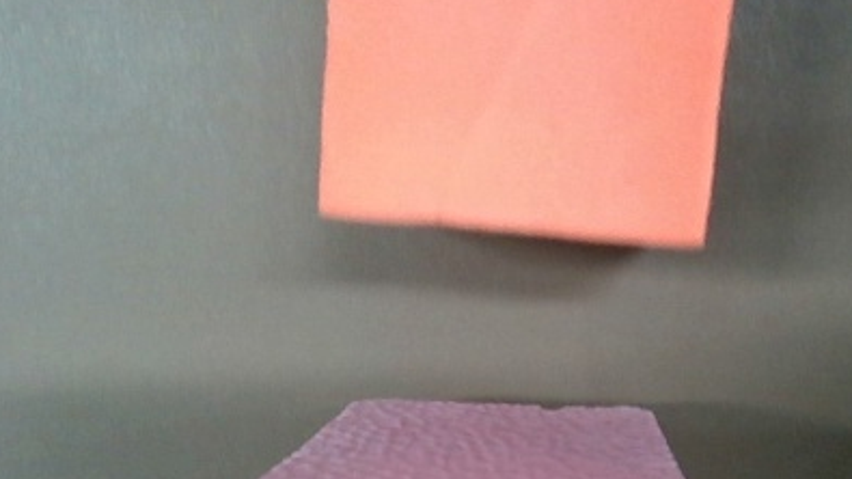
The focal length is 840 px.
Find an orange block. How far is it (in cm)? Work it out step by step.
Position in the image: (529, 7)
Opposite edges: (328, 16), (726, 45)
Size in the image = sqrt((726 - 328)**2 + (45 - 16)**2) = 399 px
True size ~ 6.1 cm
Depth = focal length * true size / size in the image = 840 * 6.1 / 399 = 12.8 cm
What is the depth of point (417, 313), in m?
0.188
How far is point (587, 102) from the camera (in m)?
0.128
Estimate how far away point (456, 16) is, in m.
0.126
